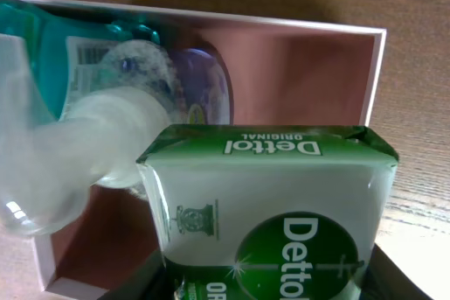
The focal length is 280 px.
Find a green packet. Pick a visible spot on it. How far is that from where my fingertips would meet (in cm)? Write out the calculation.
Where the fingertips would meet: pixel (254, 246), depth ~ 9.5 cm
Green packet: pixel (268, 194), depth ~ 6.0 cm
Ahead = object depth - fingertip depth = 6.0 - 9.5 = -3.5 cm
Right of the fingertips ~ 0.3 cm
Down from the fingertips ~ -2.4 cm
Straight-line distance = sqrt(ahead**2 + right**2 + down**2) = sqrt((-3.5)**2 + 0.3**2 + (-2.4)**2) = 4.3 cm
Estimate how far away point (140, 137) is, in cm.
11.5
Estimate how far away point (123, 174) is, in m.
0.114
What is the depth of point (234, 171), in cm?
5.8
